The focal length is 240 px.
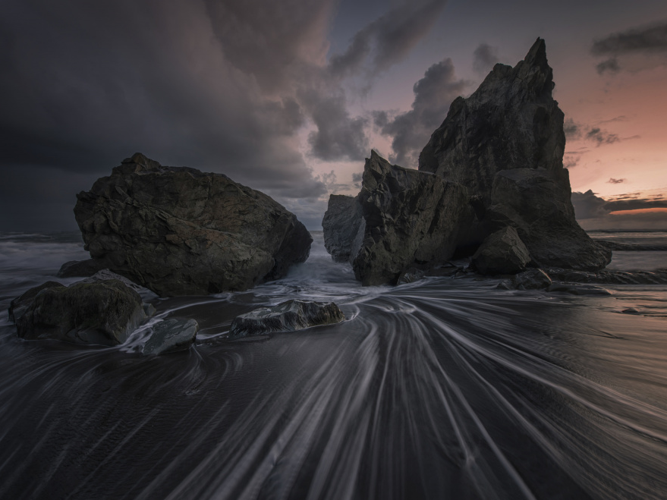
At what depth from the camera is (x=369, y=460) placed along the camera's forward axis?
1482mm

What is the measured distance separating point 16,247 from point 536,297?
85.7 ft

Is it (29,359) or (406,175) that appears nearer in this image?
(29,359)

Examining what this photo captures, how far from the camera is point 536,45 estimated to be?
12103mm

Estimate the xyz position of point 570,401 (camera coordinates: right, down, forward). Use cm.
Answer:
(192, 125, 215)

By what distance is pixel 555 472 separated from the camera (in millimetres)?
1439

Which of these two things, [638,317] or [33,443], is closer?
[33,443]

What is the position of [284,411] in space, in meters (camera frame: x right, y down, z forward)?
(-0.41, 1.31, 1.94)

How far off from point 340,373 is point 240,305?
3.72 metres

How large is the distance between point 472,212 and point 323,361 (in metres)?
9.79

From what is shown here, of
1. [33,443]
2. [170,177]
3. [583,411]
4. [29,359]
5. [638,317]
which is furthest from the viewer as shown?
[170,177]

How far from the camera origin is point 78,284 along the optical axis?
3.42 metres

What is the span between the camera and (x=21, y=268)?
1006cm

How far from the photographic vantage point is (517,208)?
32.8ft

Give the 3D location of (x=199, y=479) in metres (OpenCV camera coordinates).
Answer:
(-0.78, 1.31, 1.34)

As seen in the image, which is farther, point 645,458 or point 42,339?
point 42,339

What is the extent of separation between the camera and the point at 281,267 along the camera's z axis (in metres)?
10.1

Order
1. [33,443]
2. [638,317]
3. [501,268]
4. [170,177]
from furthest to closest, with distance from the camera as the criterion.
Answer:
1. [501,268]
2. [170,177]
3. [638,317]
4. [33,443]

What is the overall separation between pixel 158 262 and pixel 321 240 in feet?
73.6

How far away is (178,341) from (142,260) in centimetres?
412

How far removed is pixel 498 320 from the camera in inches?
175

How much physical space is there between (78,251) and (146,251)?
14.3m

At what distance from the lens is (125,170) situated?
22.9ft
